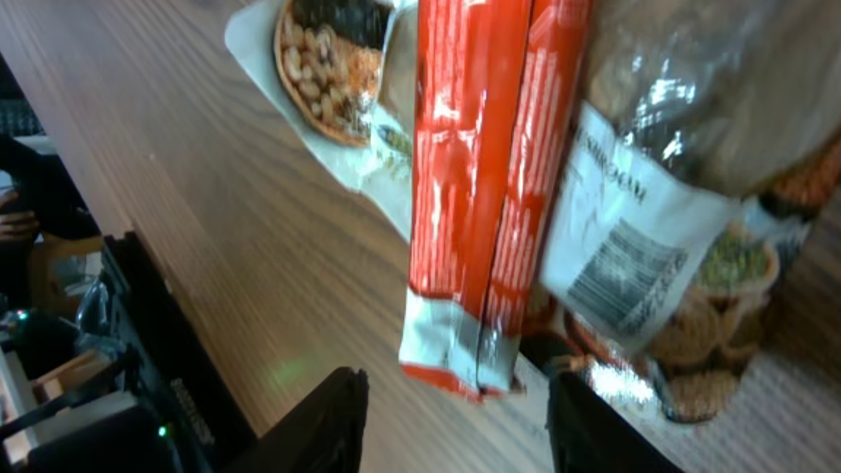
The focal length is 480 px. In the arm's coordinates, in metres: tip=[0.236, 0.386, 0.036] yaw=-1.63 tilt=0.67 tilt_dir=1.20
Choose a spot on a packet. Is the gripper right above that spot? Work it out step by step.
Packet: pixel (504, 9)
Where the gripper would land: (489, 370)
Error right in the image ≈ 0.011 m
Error up in the image ≈ 0.070 m
Image right, in the arm's axes = (cos(yaw), sin(yaw)) = (cos(-1.63), sin(-1.63)) = (-0.059, -0.998)
Image up, in the arm's axes = (-sin(yaw), cos(yaw)) = (0.998, -0.059)
Move = error right · image right + error up · image up = 0.011 · (-0.059, -0.998) + 0.070 · (0.998, -0.059) = (0.069, -0.015) m
New position = tip + move = (0.236, 0.386) + (0.069, -0.015) = (0.305, 0.371) m
Distance to move = √(0.069² + (-0.015)²) = 0.071 m
Lined up (within 0.02 m)? 0.071 ≥ 0.02, so no
